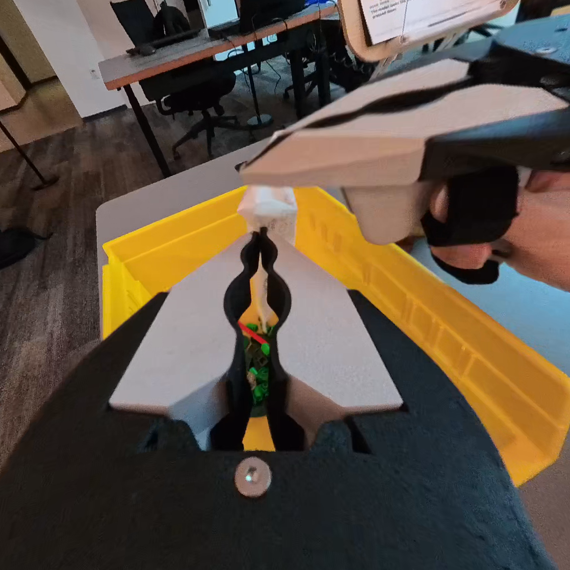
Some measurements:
Input: What is the distance between the camera and pixel (557, 424)?
Output: 16.8cm
Input: Which one is less deep in the scene, pixel (401, 427) or pixel (142, 252)?
Output: Pixel (401, 427)
Input: Which one is closer to the lens, pixel (337, 437) or pixel (84, 309), in this image?
Output: Pixel (337, 437)
Input: What's the distance to pixel (257, 258) from the camera position?
Output: 12.8cm
Input: how far pixel (257, 258) from pixel (401, 427)
Output: 8.1cm
Input: 16cm: is pixel (555, 107) farther than that from the camera? (Y/N)
Output: N
Input: Quick check: how far is pixel (142, 252) from pixel (555, 107)?
Output: 31.4cm
